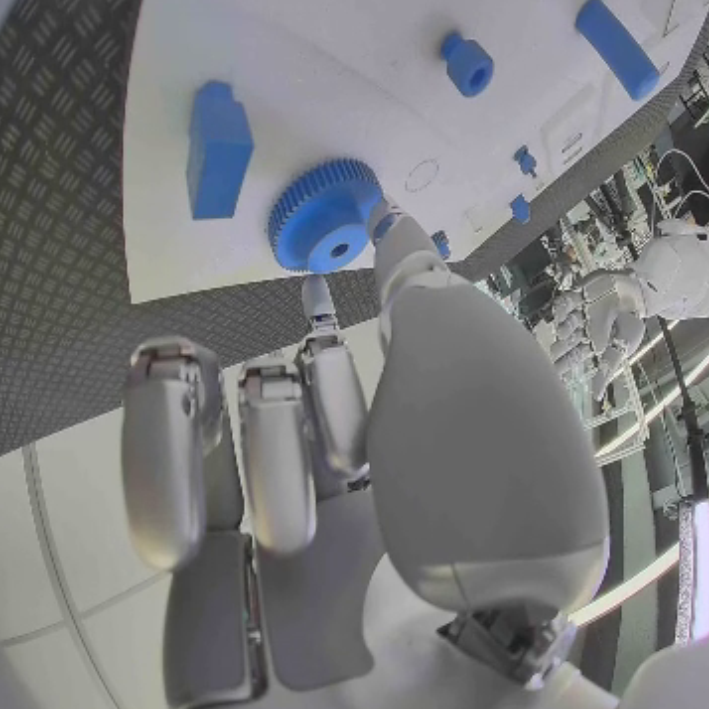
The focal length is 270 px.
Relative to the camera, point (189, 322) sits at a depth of 16.3 centimeters.
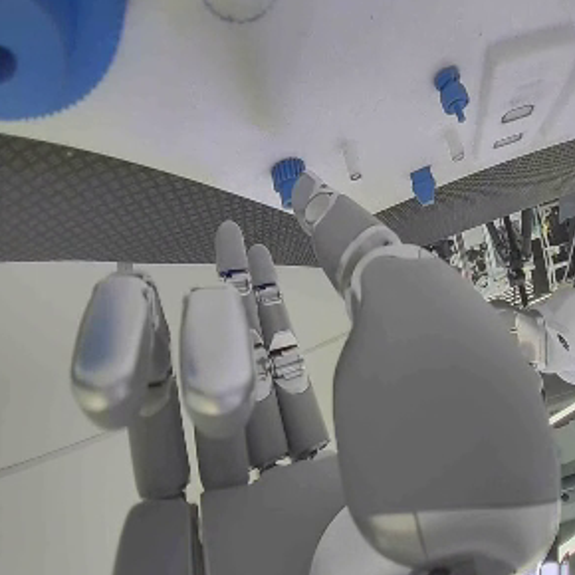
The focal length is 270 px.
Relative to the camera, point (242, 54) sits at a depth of 8.6 centimeters.
